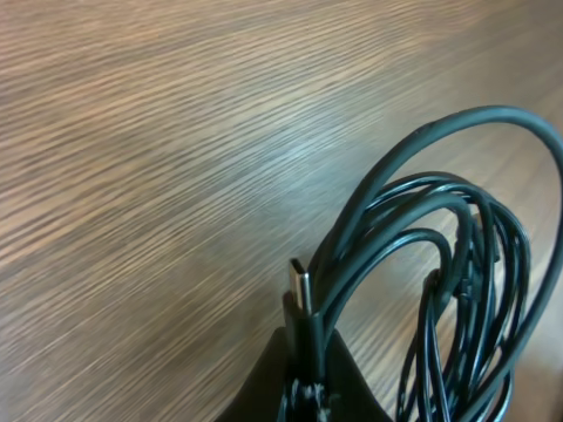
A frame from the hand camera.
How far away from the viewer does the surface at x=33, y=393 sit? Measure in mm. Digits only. 138
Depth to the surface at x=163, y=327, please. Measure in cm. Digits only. 16.3
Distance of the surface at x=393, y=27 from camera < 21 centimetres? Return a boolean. false
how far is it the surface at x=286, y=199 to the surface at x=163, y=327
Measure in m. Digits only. 0.086
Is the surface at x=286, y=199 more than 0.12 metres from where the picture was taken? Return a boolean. true
